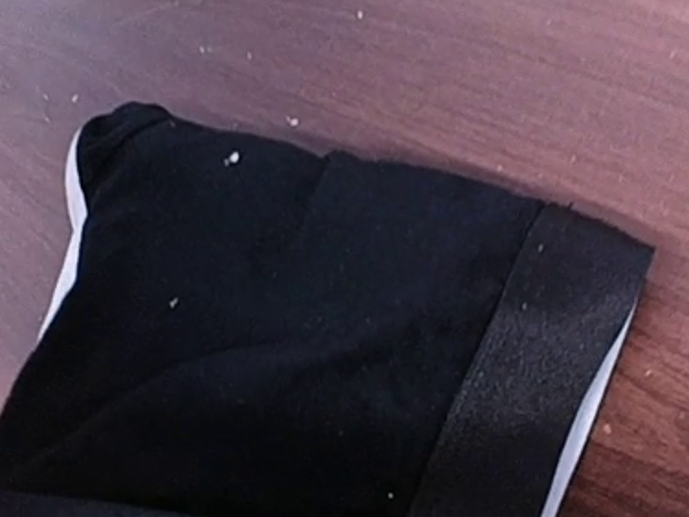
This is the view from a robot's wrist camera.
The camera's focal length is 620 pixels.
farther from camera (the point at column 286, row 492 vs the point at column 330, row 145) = point at column 330, row 145
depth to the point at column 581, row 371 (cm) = 14.3
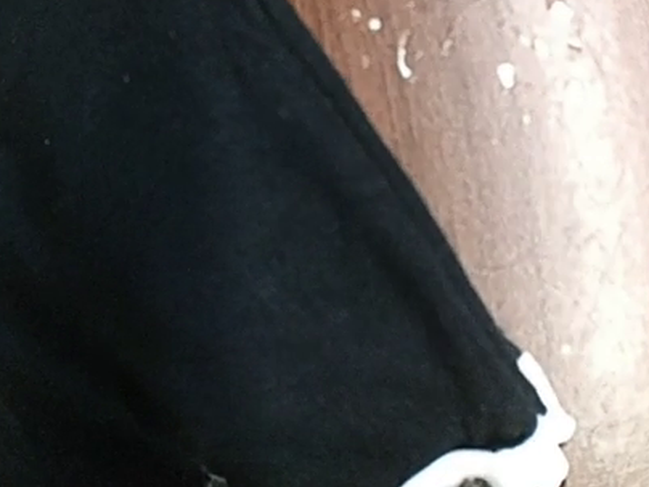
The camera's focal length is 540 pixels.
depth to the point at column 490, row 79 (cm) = 8.9
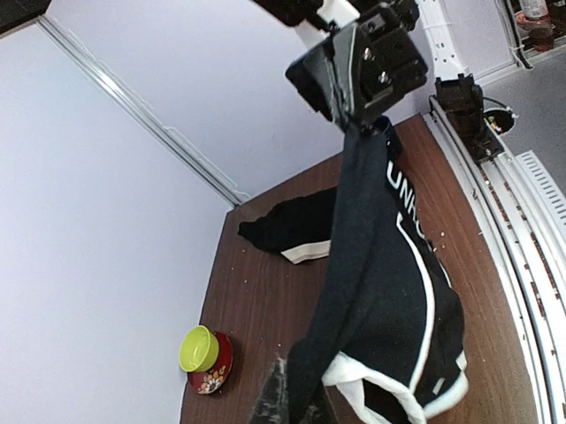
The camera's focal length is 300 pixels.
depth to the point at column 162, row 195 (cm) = 81.5
